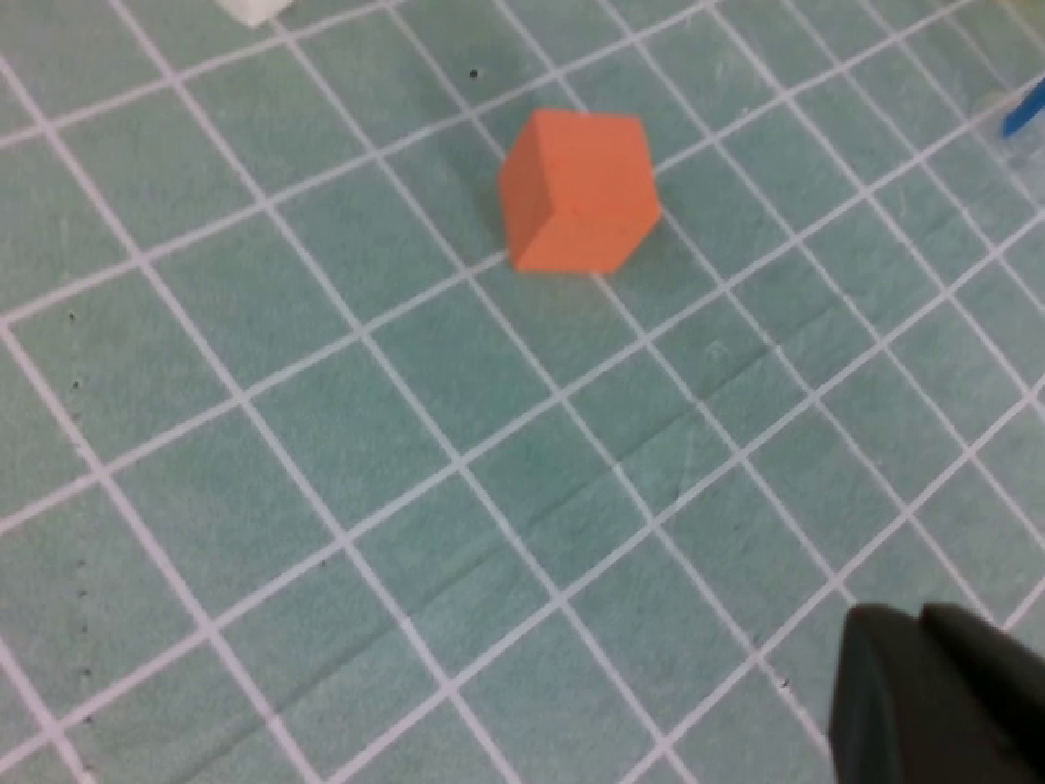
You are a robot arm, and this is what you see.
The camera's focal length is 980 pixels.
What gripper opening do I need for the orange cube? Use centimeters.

It's about 5.2 cm across.

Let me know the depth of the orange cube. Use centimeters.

It's about 29.0 cm away.

